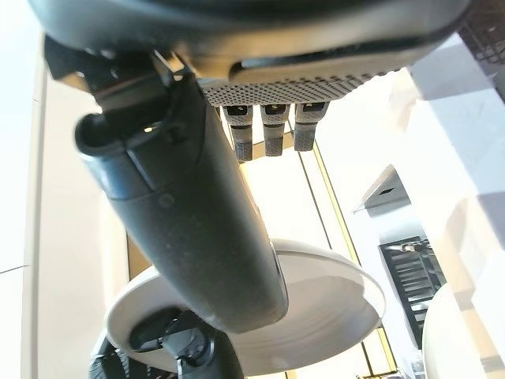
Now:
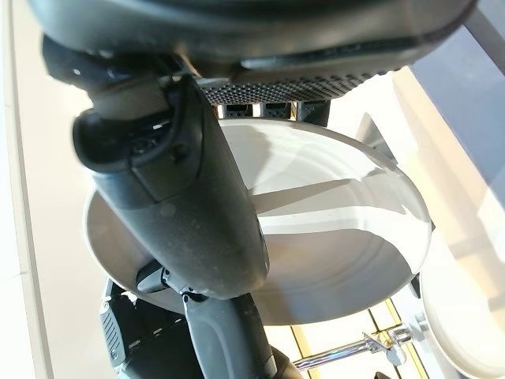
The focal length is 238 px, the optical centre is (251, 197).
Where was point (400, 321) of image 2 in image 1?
[395, 368]
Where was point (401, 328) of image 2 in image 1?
[395, 375]
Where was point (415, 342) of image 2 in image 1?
out of view
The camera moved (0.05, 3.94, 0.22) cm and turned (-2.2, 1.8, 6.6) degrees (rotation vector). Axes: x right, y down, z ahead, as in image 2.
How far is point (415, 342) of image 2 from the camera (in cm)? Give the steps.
Match in image 1: out of view, so can't triangulate
Depth by eye ≈ 54.1 cm
